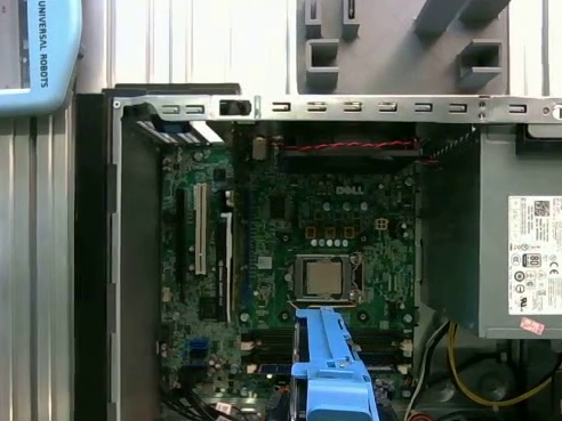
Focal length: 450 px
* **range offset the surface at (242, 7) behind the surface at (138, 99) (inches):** 6.8
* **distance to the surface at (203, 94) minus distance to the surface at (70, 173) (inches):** -6.5
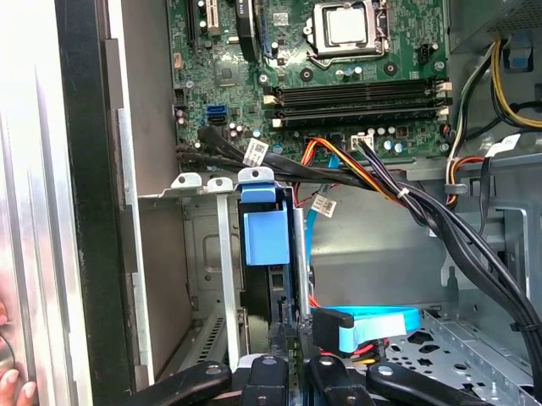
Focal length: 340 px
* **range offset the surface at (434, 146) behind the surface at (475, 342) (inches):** 1.8
